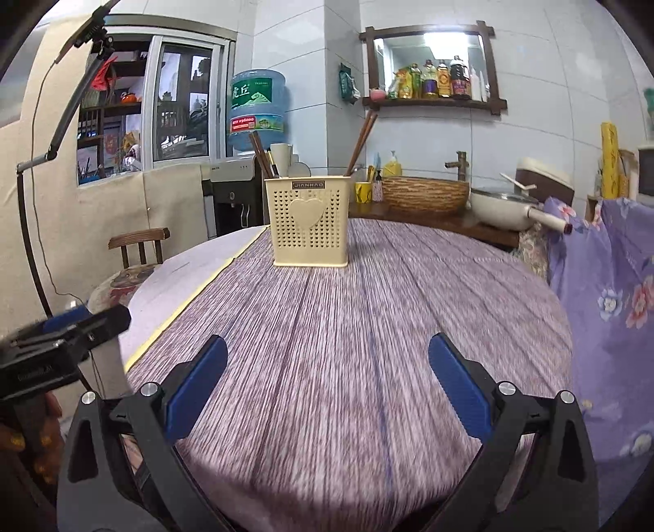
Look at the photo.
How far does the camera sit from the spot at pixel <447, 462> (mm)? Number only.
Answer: 112
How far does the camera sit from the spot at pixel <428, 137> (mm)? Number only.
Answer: 1099
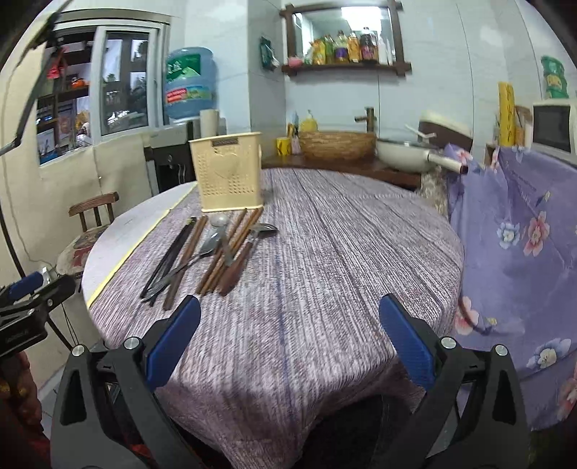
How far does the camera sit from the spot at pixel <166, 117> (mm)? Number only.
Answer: 1014
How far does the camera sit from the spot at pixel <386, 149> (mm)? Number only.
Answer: 769
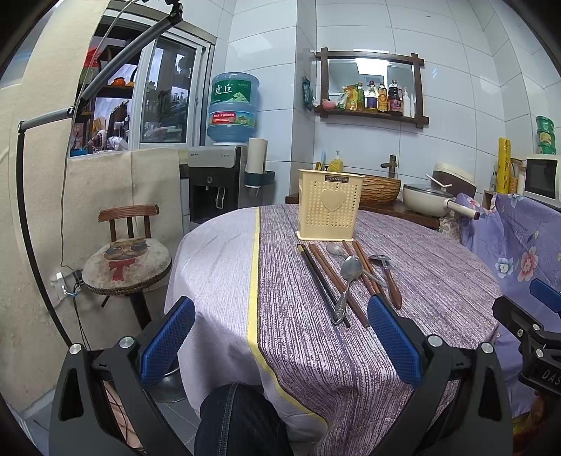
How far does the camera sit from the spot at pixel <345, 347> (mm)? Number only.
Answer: 188
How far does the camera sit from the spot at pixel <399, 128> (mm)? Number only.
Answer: 1115
